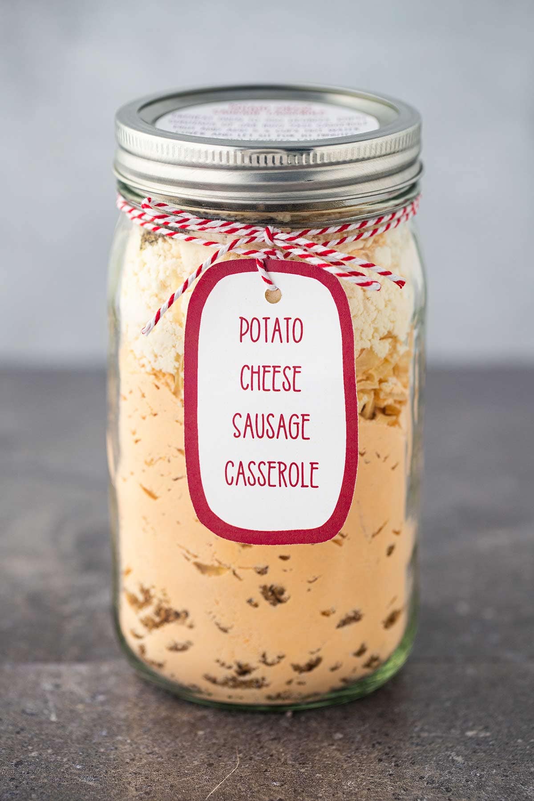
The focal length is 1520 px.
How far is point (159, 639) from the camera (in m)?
0.484
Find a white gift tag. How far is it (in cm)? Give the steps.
Pixel: (270, 403)
Endpoints: (266, 264), (275, 542)
Span in the image = √((275 - 266)² + (542 - 264)²) = 278 px
True span ≈ 8.2 cm
Depth = focal length × true span / span in the image = 1520 × 8.2 / 278 = 44.8 cm
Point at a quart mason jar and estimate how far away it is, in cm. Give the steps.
Pixel: (156, 513)
Endpoints: (267, 86), (267, 705)
Span in the image = 705 - 86 = 619 px
True span ≈ 19.0 cm
Depth = focal length × true span / span in the image = 1520 × 19.0 / 619 = 46.7 cm
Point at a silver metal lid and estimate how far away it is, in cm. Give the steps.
Pixel: (268, 147)
Endpoints: (117, 145), (419, 147)
Span in the image = √((419 - 117)² + (147 - 145)²) = 302 px
True span ≈ 8.8 cm
Depth = focal length × true span / span in the image = 1520 × 8.8 / 302 = 44.3 cm
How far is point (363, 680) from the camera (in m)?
0.489
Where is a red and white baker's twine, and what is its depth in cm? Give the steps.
Pixel: (270, 240)
Endpoints: (117, 204), (412, 216)
Span in the image = √((412 - 117)² + (216 - 204)²) = 295 px
True span ≈ 8.5 cm
Depth = focal length × true span / span in the image = 1520 × 8.5 / 295 = 43.8 cm
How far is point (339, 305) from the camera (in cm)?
44.1
